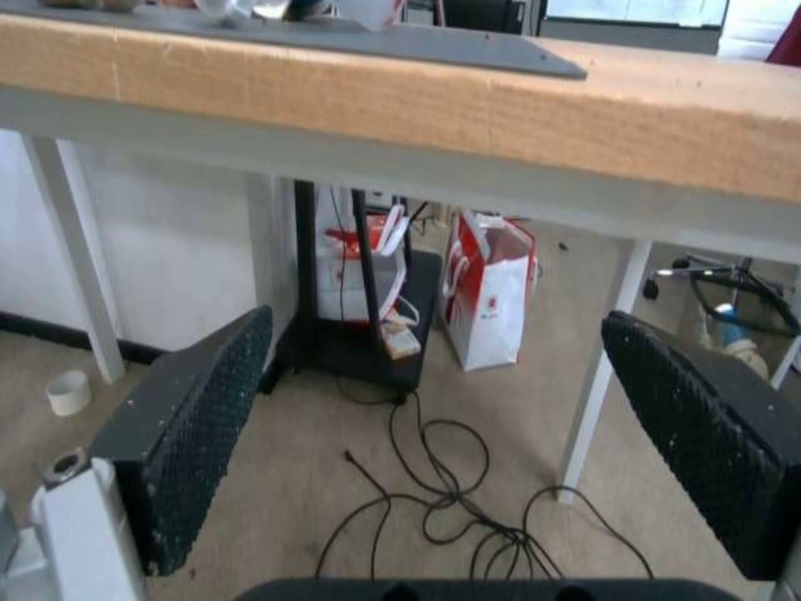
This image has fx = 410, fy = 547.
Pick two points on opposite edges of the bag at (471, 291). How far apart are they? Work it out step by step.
Real span ≈ 27.8 cm
Edges: (441, 286), (525, 300)
Span in pixels = √((525 - 441)² + (300 - 286)²) = 85 px
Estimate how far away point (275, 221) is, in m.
1.093
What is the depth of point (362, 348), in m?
1.211
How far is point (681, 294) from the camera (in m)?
1.821
